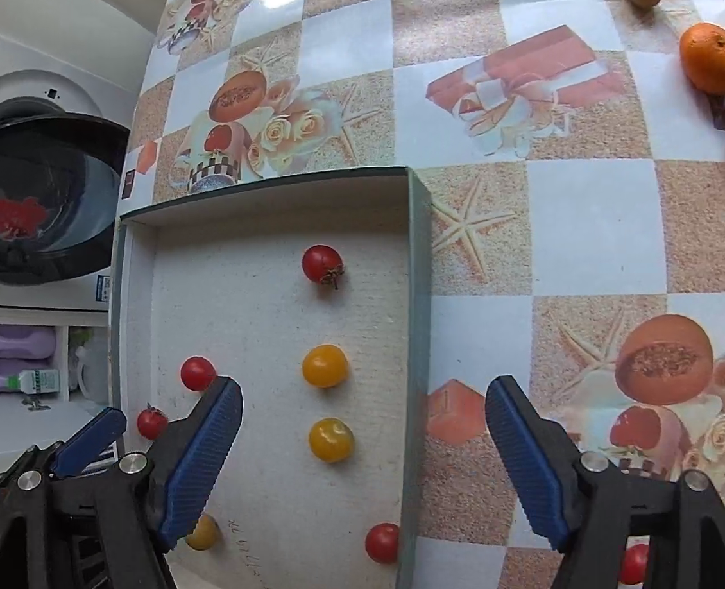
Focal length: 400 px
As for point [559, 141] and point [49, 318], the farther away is point [49, 318].
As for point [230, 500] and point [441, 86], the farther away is point [230, 500].
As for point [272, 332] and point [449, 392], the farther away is point [272, 332].
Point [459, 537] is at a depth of 6.7 inches.
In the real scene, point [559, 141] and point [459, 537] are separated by 8.0 inches, point to point.
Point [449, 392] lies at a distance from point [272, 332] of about 3.9 inches.
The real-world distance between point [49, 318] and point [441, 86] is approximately 38.2 inches.
